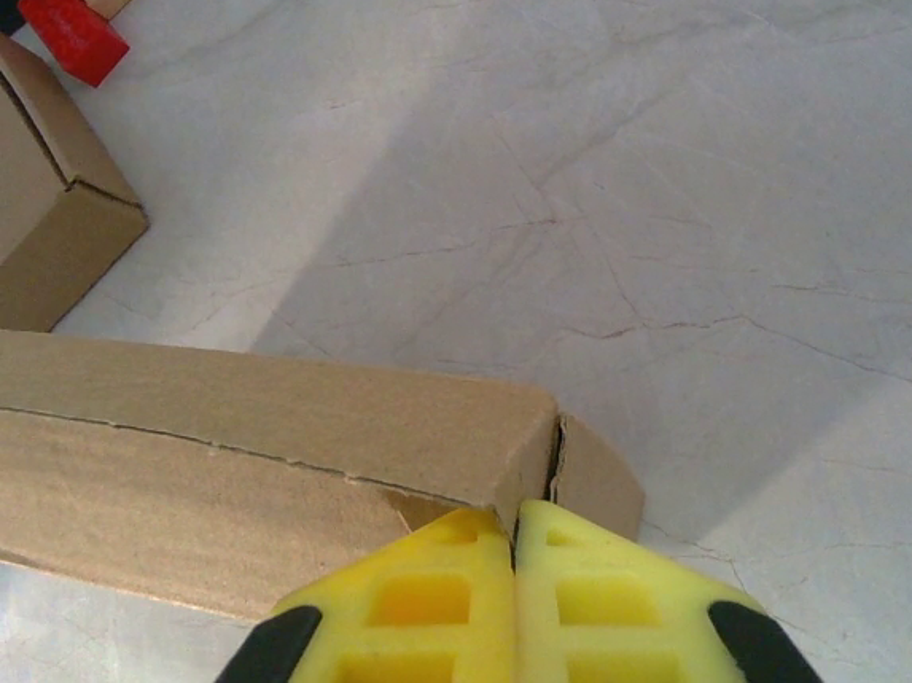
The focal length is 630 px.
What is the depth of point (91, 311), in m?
0.329
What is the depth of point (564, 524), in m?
0.082
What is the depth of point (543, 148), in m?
0.266
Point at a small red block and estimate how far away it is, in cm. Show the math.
Pixel: (72, 29)
Endpoints: (48, 49), (91, 9)
Size in the image = sqrt((91 - 48)^2 + (49 - 9)^2) = 59 px
Physical size ≈ 3.3 cm
Depth = focal length * physical size / size in the image = 630 * 3.3 / 59 = 35.2 cm
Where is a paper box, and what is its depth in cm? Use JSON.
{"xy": [237, 444], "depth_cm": 9.3}
